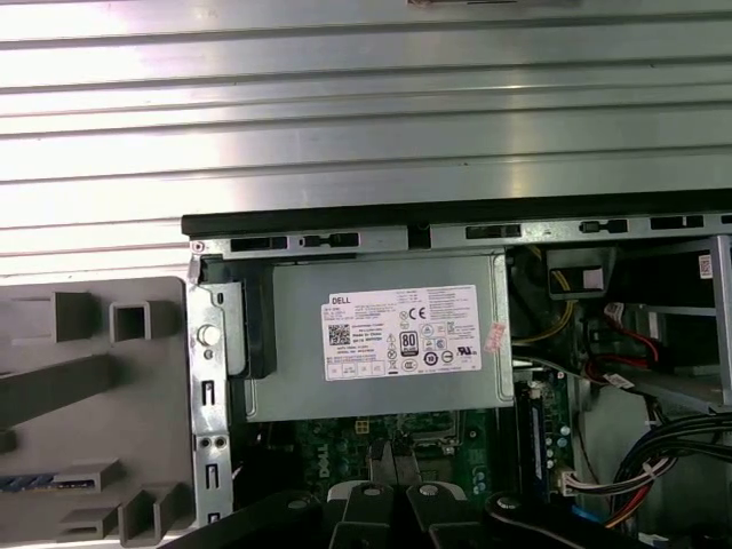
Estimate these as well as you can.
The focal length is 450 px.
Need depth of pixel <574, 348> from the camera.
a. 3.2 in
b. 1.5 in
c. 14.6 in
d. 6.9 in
c.

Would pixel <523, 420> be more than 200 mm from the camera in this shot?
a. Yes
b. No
a.

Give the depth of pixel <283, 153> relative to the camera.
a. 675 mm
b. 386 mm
b.

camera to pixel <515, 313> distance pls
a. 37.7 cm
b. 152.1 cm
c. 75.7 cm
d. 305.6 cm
a.

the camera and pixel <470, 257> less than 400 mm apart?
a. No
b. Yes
b.

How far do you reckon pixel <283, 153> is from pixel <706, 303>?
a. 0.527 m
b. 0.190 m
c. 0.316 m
c.

